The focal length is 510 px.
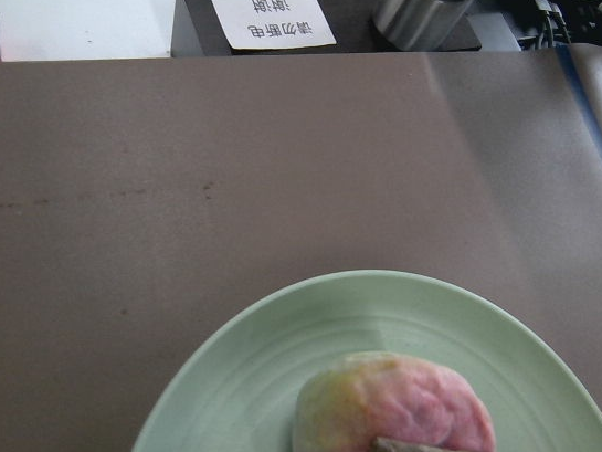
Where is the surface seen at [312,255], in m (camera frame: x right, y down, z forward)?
(0.006, 0.015, 0.258)

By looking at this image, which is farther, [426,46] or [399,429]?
[426,46]

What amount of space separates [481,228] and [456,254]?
2.6 cm

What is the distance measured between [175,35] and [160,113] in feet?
0.428

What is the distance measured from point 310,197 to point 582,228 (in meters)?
0.177

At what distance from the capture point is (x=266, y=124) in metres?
0.283

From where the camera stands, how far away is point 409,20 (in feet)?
1.178

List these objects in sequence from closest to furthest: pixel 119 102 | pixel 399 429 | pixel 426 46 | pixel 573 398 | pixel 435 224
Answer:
pixel 399 429, pixel 573 398, pixel 119 102, pixel 435 224, pixel 426 46

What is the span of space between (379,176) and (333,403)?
0.153 m

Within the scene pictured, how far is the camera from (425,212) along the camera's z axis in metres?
0.290

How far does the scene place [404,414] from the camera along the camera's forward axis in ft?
0.538

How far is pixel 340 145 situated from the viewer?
292mm

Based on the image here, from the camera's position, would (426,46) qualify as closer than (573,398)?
No

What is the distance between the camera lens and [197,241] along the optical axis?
24.3cm

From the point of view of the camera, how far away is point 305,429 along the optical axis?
177 millimetres

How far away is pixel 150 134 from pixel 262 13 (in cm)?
14.2

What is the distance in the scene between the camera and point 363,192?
283 millimetres

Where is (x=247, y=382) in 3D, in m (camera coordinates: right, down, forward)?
(-0.022, 0.065, 0.210)

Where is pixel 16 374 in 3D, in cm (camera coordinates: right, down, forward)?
(-11.3, 5.9, 19.8)

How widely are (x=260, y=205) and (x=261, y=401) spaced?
9.8 cm

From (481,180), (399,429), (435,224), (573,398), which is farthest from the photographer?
(481,180)

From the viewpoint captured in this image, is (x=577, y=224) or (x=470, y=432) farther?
(x=577, y=224)

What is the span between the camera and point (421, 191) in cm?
29.5
